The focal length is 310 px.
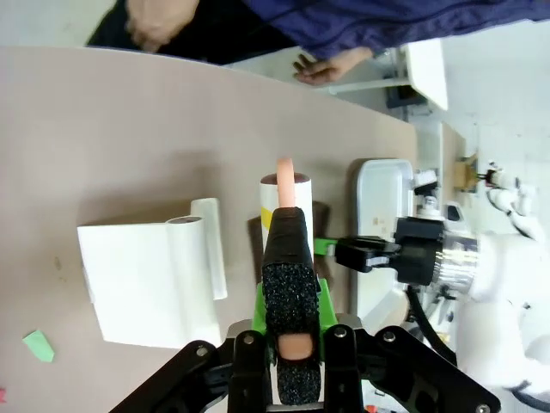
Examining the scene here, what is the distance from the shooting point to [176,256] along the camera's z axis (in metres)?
0.193

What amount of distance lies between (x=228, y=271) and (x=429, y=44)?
1273 millimetres

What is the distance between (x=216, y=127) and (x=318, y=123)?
0.631ft

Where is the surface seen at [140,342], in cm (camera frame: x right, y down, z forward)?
(-11.6, 9.9, 22.6)

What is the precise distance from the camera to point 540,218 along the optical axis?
2588 mm

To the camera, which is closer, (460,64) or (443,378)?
(443,378)

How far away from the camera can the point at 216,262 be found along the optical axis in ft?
0.895

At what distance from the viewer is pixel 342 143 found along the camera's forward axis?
1.659 feet

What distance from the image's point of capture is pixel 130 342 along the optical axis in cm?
22.7

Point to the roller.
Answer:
(285, 194)

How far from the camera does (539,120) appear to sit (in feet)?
7.871

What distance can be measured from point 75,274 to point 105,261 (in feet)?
0.106

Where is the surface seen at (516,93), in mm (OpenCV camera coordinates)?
(2610, -1432, 2517)

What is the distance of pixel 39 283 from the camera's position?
18.6cm

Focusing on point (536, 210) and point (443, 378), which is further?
point (536, 210)

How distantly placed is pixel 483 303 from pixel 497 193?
170.2 cm

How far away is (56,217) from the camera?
0.641ft

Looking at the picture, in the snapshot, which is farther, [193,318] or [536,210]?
[536,210]
